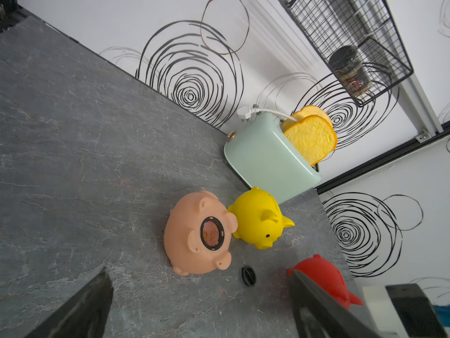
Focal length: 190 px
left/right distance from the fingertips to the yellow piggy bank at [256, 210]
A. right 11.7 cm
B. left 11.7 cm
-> A
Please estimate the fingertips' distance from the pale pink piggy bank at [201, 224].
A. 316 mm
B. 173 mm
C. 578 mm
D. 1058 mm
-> B
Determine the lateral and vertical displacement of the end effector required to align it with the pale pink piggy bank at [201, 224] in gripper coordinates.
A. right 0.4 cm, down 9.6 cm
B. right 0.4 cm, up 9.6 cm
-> A
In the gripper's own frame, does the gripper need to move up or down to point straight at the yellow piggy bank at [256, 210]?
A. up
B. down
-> B
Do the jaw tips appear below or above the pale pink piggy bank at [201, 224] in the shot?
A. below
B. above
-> A
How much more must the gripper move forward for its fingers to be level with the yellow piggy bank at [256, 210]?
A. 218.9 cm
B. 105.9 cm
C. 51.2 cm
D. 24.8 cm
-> D
